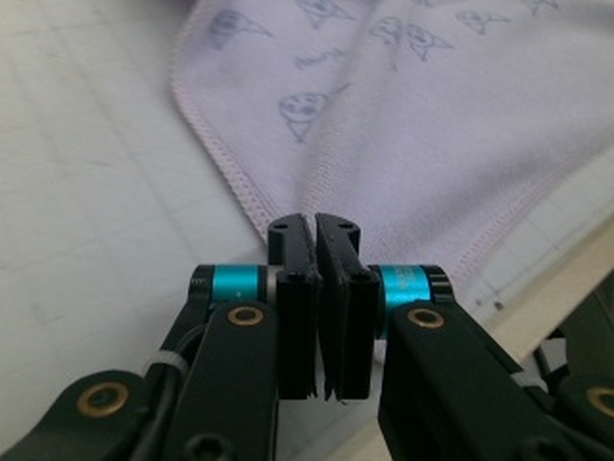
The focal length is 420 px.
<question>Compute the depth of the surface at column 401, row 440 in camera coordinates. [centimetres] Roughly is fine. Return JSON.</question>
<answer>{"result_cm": 7}</answer>
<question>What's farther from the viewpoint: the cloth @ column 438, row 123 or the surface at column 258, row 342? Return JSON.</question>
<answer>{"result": "cloth @ column 438, row 123"}</answer>
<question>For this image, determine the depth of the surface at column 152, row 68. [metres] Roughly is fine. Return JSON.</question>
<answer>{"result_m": 0.15}</answer>
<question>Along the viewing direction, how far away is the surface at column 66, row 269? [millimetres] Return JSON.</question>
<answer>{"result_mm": 101}</answer>
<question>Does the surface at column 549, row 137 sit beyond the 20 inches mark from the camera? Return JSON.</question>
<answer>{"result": false}</answer>
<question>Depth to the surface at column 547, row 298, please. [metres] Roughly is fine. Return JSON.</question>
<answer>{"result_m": 0.15}</answer>
